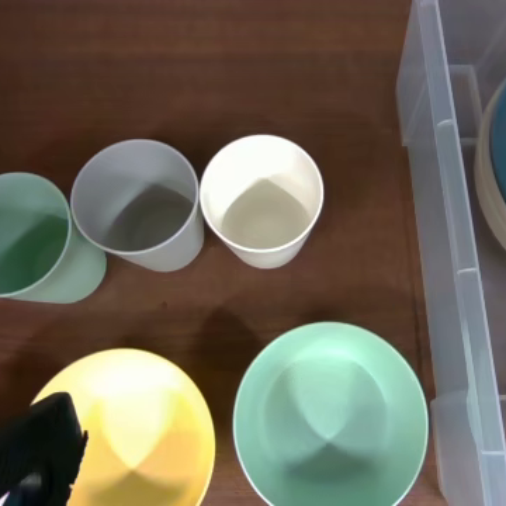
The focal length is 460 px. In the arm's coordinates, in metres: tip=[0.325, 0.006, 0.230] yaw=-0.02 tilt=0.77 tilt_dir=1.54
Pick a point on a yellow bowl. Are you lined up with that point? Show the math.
Yellow bowl: at (144, 415)
Spot straight below the gripper: (297, 406)
Error right in the image: about -0.108 m
Error up in the image: about -0.007 m
Image right, in the arm's axes = (cos(yaw), sin(yaw)) = (cos(-0.02), sin(-0.02)) = (1.000, -0.020)
Image up, in the arm's axes = (-sin(yaw), cos(yaw)) = (0.020, 1.000)
Move = error right * image right + error up * image up = -0.108 * (1.000, -0.020) + (-0.007) * (0.020, 1.000) = (-0.108, -0.005) m
Target = tip + move = (0.325, 0.006) + (-0.108, -0.005) = (0.217, 0.001) m
Distance to move = sqrt((-0.108)^2 + (-0.005)^2) = 0.108 m
Lined up (within 0.02 m)? 0.108 >= 0.02, so no
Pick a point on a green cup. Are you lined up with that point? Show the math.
Green cup: at (332, 406)
Spot straight below the gripper: (297, 406)
Error right in the image: about 0.025 m
Error up in the image: about 0.000 m
Image right, in the arm's axes = (cos(yaw), sin(yaw)) = (cos(-0.02), sin(-0.02)) = (1.000, -0.020)
Image up, in the arm's axes = (-sin(yaw), cos(yaw)) = (0.020, 1.000)
Move = error right * image right + error up * image up = 0.025 * (1.000, -0.020) + 0.000 * (0.020, 1.000) = (0.025, -0.001) m
Target = tip + move = (0.325, 0.006) + (0.025, -0.001) = (0.350, 0.005) m
Distance to move = sqrt(0.025^2 + (-0.001)^2) = 0.025 m
Lined up (within 0.02 m)? 0.025 >= 0.02, so no
